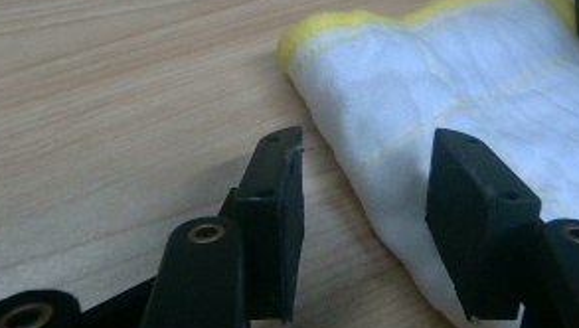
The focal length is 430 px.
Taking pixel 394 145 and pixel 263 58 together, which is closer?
pixel 394 145

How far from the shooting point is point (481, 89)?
0.128m

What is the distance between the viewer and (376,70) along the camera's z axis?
10.7 cm

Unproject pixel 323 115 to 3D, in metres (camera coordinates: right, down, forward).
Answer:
(0.009, -0.012, 0.106)

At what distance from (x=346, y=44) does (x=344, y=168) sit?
0.032 meters

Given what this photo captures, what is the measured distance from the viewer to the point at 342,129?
10.1 cm

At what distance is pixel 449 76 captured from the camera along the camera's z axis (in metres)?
0.124

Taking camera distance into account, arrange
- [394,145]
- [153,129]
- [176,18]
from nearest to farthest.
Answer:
[394,145] → [153,129] → [176,18]

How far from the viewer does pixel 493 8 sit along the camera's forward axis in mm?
161

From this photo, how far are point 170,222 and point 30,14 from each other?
8.4 centimetres

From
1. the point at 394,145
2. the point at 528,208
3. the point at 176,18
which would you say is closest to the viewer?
the point at 528,208

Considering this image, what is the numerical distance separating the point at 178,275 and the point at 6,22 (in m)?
0.117

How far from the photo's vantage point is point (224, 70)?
13.7 cm

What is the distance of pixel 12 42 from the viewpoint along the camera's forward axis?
0.433 feet

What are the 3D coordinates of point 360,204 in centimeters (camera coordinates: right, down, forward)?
(2.0, 1.1, 11.9)

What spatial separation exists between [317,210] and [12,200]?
0.074 m

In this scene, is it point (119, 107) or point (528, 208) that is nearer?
point (528, 208)

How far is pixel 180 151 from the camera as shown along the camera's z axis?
0.121m

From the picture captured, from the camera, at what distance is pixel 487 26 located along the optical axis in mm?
153

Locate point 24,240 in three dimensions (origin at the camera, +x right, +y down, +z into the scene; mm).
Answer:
(-60, 17, 104)

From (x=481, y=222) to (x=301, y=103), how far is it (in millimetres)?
77

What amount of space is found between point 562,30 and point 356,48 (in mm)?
107

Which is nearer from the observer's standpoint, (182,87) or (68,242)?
(68,242)
